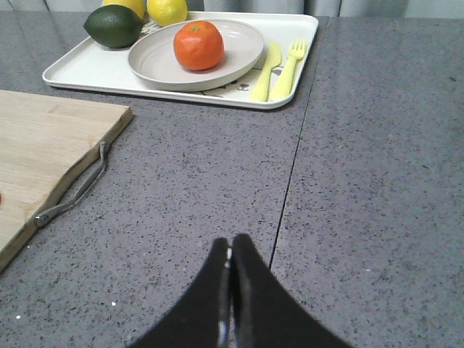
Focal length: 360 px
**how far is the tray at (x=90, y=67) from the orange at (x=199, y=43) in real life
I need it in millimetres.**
roughly 196 millimetres

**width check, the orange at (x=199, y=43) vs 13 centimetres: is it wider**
No.

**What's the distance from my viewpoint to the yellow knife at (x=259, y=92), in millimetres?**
Depth: 462 millimetres.

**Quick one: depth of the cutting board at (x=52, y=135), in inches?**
Approximately 16.4 inches.

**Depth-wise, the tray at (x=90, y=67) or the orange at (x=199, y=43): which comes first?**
I'd say the orange.

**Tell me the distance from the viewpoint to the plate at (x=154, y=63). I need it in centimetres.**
It's roughly 55.4 centimetres from the lens.

